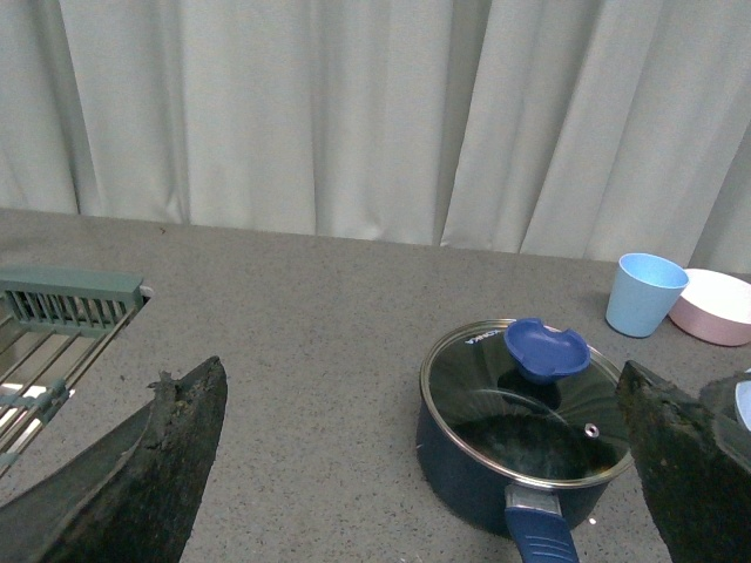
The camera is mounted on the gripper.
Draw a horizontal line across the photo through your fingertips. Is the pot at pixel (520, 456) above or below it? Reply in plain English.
In the photo, the pot at pixel (520, 456) is below the fingertips.
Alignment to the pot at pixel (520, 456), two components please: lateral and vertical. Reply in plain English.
I'd say 3.4 in right and 7.3 in down.
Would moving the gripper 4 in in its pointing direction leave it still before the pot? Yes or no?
Yes
